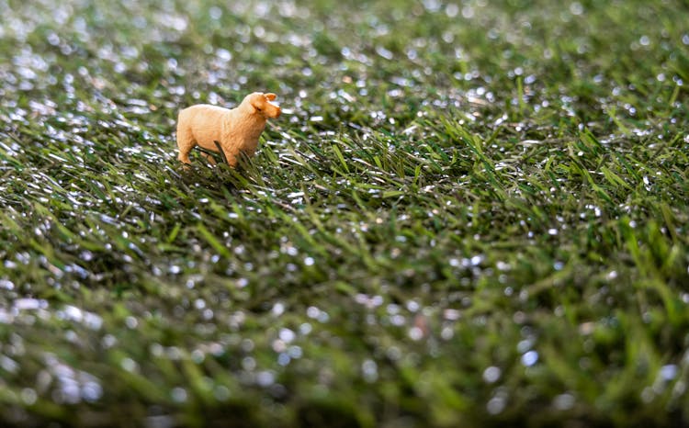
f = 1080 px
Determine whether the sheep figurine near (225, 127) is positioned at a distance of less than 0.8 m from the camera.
Yes.

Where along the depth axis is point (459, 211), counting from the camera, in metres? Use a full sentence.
The camera is separated from point (459, 211) by 0.303 m.

